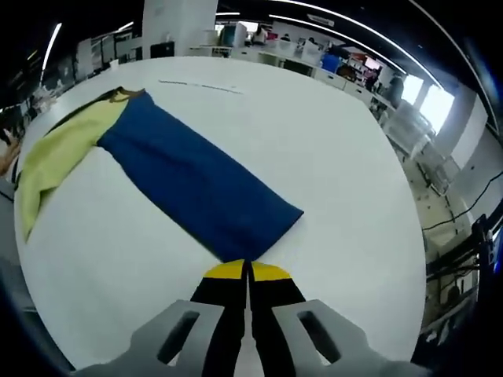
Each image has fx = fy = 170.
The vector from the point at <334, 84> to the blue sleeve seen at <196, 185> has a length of 220.0 centimeters.
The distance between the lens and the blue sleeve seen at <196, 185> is 16.4 centimeters.
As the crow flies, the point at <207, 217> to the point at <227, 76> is 50.9 centimeters.
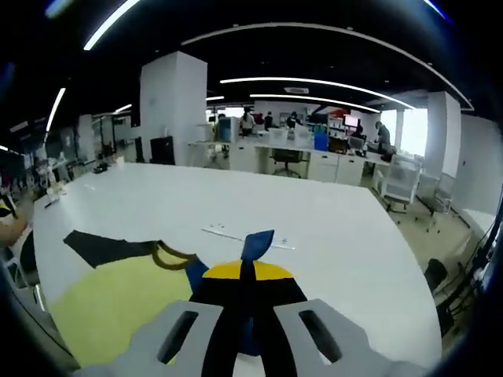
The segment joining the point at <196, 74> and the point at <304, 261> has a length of 354.7 centimeters.
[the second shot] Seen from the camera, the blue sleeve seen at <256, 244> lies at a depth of 13.6 centimeters.
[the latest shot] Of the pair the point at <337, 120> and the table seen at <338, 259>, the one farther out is the point at <337, 120>.
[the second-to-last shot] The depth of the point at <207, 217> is 14.3 centimeters.
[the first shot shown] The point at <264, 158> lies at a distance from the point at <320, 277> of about 14.8 centimeters.
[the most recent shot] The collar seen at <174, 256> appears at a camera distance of 38.0 centimeters.
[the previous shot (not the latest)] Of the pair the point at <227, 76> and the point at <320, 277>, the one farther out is the point at <227, 76>.
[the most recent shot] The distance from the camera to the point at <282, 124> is 619.0 centimeters.
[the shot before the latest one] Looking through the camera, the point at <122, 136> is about 20.1 centimeters away.
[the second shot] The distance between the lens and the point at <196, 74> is 263.5 centimeters.
